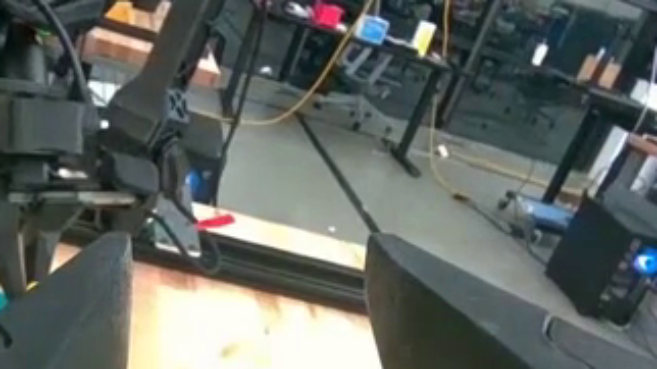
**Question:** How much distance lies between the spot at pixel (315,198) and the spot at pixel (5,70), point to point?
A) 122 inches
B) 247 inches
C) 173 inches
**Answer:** A

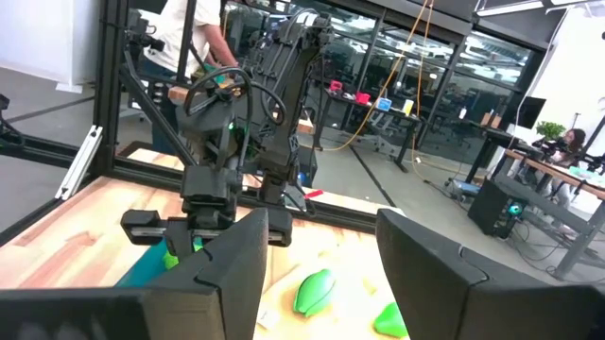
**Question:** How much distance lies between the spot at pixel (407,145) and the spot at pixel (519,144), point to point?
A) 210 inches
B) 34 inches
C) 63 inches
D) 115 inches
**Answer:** C

